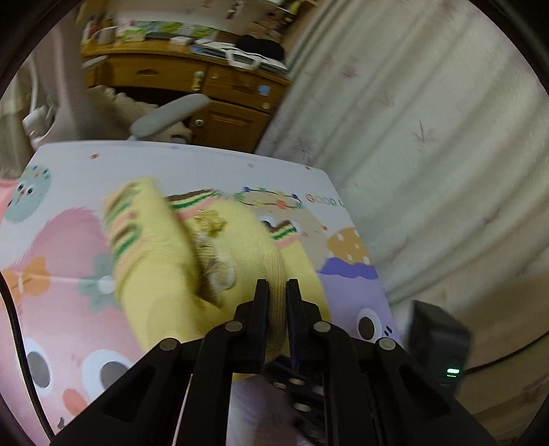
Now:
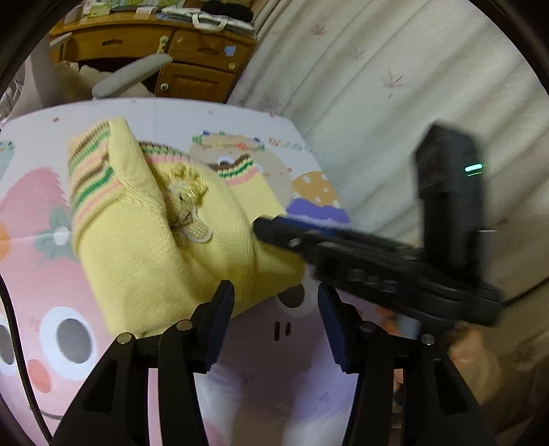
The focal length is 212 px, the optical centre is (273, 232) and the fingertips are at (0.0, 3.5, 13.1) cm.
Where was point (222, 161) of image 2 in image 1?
[262, 220]
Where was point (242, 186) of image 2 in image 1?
[281, 251]
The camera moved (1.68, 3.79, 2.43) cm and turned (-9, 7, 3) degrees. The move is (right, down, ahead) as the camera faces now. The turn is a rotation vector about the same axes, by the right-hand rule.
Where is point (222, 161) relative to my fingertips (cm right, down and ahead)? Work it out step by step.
In image 1: (262, 220)
Lens distortion: too large to triangulate
Depth by eye ≈ 29.1 cm
Right of the camera ≈ -7.5 cm
Down from the camera ≈ -10.4 cm
From the fingertips = (right, down, depth) − fingertips = (-7.5, -10.4, 29.1) − (0.0, 3.5, 13.1) = (-7.5, -13.9, 16.0) cm
Between the fingers? no
